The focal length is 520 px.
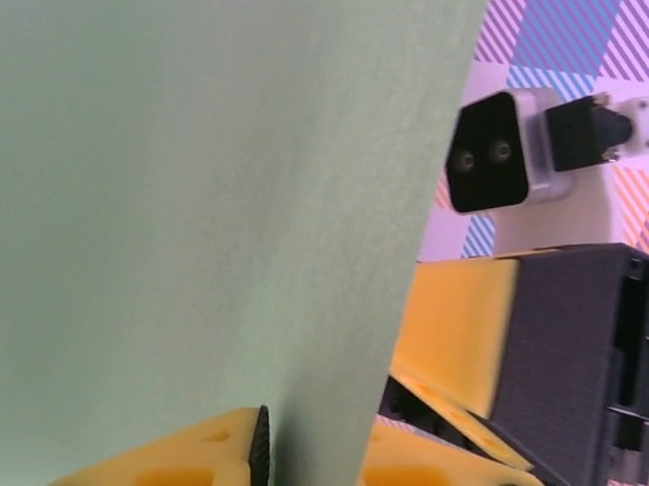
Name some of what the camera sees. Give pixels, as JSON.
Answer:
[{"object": "paper", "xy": [133, 159]}]

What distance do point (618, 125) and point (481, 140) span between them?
0.147 ft

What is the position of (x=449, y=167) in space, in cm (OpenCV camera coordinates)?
(5.2, -3.2, 21.9)

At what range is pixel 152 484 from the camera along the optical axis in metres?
0.068

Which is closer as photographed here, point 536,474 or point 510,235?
point 536,474

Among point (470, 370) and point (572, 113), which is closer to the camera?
point (470, 370)

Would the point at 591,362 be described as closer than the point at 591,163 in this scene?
Yes

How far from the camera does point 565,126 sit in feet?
0.599

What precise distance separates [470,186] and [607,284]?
0.089m

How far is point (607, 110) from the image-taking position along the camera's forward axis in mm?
184

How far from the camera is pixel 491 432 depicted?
0.117 metres

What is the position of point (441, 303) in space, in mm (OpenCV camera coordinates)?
(26, 14, 120)

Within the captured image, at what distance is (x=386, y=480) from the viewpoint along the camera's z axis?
0.071m

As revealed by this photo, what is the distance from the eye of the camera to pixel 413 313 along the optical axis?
0.121 m

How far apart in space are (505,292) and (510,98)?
9.8 cm

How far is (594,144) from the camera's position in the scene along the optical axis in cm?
17.9

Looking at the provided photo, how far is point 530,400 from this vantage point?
0.117 meters
